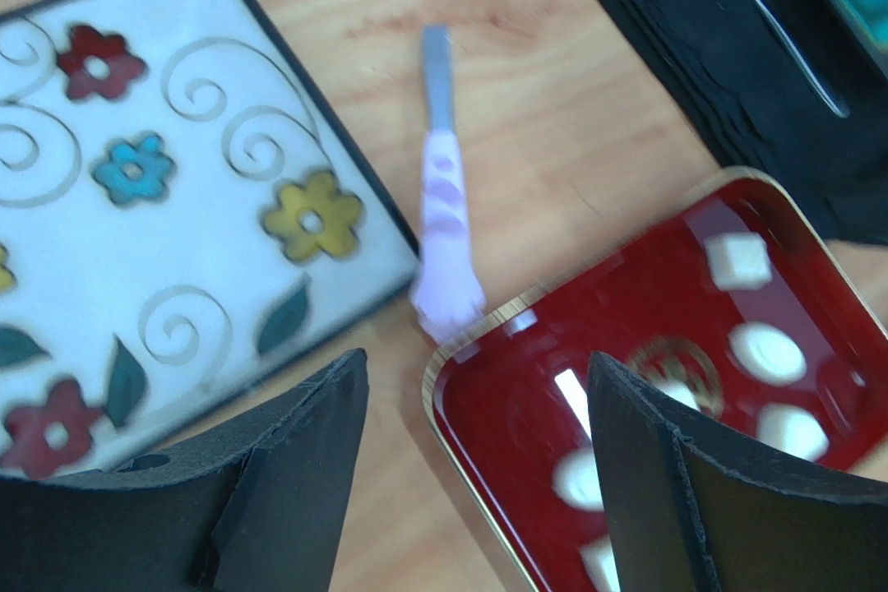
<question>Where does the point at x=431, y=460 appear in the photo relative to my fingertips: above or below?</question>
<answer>Below</answer>
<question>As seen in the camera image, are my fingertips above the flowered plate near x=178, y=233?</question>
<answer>No</answer>
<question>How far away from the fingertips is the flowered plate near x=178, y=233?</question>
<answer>About 18 cm</answer>
